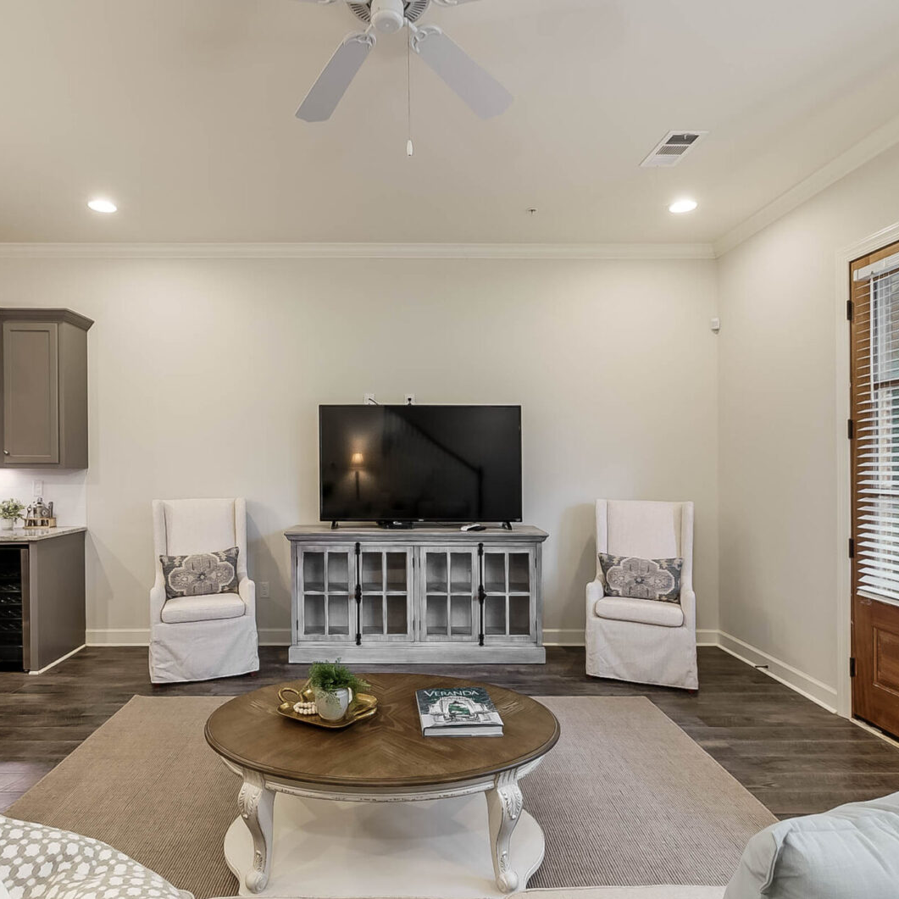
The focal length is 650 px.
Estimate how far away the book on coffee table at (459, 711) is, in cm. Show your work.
Opposite edges: (418, 716), (500, 716)
Actual size ≈ 28.2 cm
Size in the image = 500 - 418 = 82 px
Depth = focal length × actual size / size in the image = 650 × 28.2 / 82 = 223.5 cm
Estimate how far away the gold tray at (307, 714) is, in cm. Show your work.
Opposite edges: (279, 704), (376, 712)
Actual size ≈ 34.3 cm
Size in the image = √((376 - 279)² + (712 - 704)²) = 97 px
Depth = focal length × actual size / size in the image = 650 × 34.3 / 97 = 229.8 cm
